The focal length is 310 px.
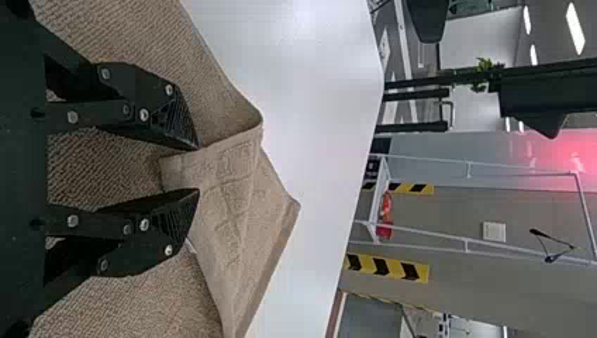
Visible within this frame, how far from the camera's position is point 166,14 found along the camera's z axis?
18.6 centimetres

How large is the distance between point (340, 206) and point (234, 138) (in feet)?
0.973

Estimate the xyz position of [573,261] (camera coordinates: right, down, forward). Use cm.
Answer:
(132.9, 45.9, 148.9)

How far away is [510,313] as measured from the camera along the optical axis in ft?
6.465

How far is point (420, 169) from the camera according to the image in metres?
2.332

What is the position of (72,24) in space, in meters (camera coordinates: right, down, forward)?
(-0.112, -0.069, 0.147)

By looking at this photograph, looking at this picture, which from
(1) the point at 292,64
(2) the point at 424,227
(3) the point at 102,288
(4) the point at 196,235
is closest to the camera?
(3) the point at 102,288

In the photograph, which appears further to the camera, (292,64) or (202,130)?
(292,64)

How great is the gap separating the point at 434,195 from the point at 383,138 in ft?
2.307

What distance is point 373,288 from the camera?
2391mm

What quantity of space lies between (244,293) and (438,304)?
2.440m

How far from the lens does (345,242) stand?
0.515m

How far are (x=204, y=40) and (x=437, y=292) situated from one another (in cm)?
225.5

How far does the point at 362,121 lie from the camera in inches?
23.06

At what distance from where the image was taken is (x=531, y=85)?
5.327 feet

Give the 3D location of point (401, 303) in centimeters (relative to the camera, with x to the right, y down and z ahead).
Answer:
(81.5, 112.0, 250.6)

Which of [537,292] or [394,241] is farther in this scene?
[394,241]

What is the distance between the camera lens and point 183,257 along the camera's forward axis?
20.7 centimetres

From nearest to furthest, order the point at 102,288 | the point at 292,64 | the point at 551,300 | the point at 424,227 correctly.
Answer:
the point at 102,288 < the point at 292,64 < the point at 551,300 < the point at 424,227

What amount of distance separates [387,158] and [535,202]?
100.8 centimetres

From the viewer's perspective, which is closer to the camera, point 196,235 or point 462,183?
point 196,235

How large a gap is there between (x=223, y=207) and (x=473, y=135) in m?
2.594

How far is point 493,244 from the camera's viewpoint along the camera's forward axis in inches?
62.65
